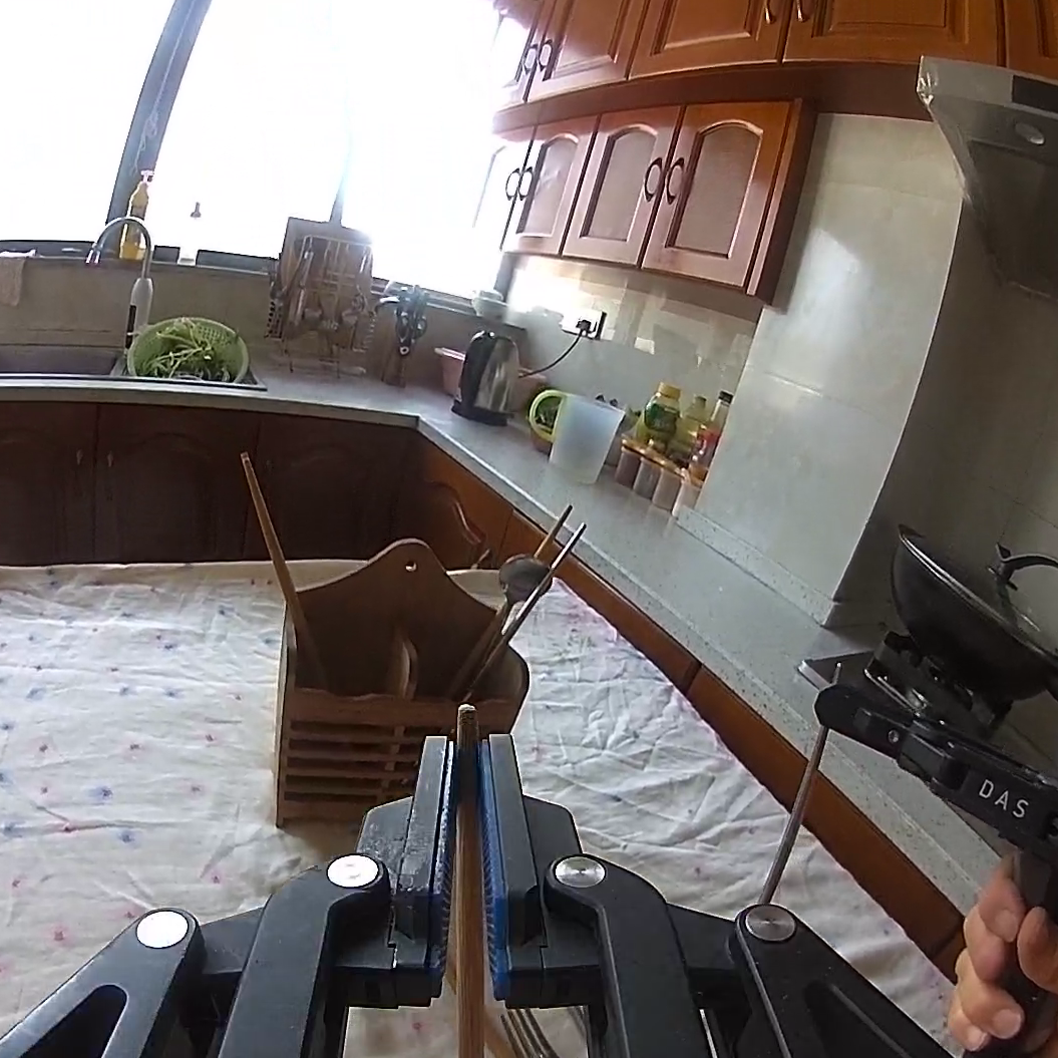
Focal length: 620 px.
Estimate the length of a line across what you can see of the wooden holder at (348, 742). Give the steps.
Physical size ≈ 19.3 cm
Opposite edges: (320, 819), (416, 541)
Size in pixels = sqrt((416 - 320)^2 + (819 - 541)^2) = 294 px
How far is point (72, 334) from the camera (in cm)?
134.9
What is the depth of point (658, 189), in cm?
104.5
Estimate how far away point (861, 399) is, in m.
0.780
